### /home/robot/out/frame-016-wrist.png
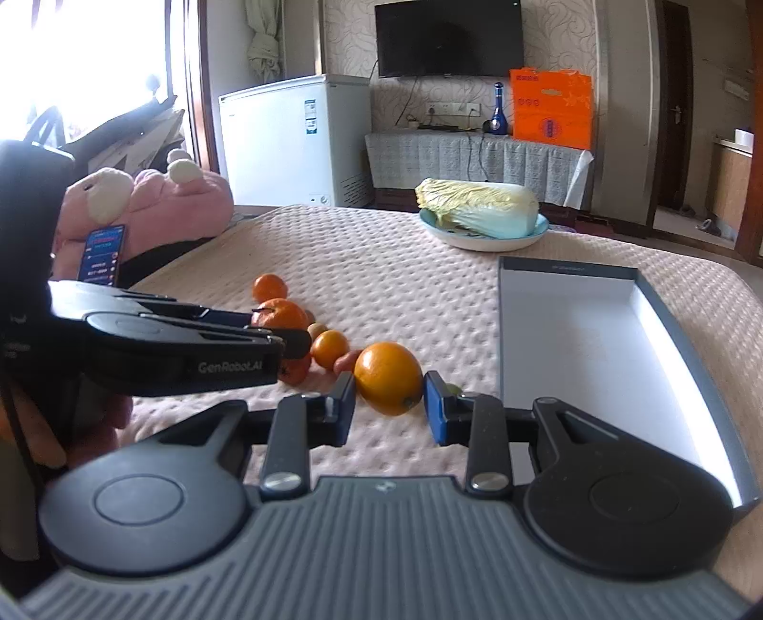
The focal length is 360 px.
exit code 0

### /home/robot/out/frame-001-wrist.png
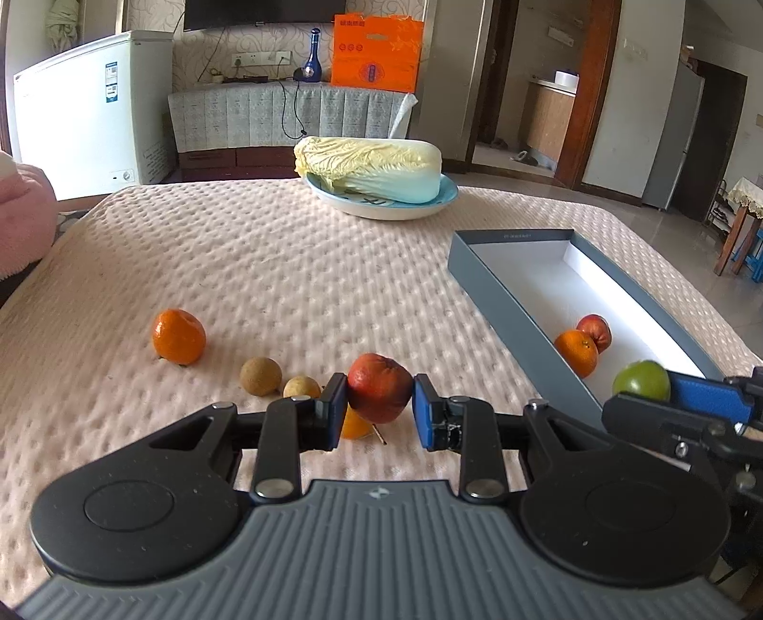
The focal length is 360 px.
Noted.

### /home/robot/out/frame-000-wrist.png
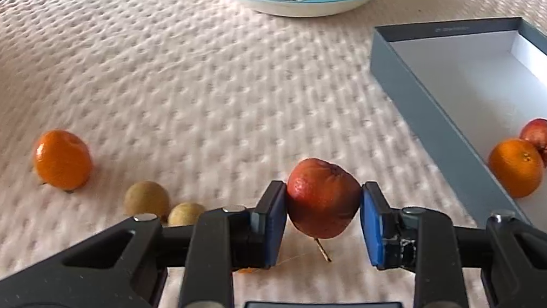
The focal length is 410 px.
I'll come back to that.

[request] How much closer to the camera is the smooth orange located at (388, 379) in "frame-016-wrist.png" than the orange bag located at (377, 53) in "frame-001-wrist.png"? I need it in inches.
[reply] 48.2 in
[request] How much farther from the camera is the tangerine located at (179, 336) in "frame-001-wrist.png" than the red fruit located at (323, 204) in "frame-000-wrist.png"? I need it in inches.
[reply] 2.8 in
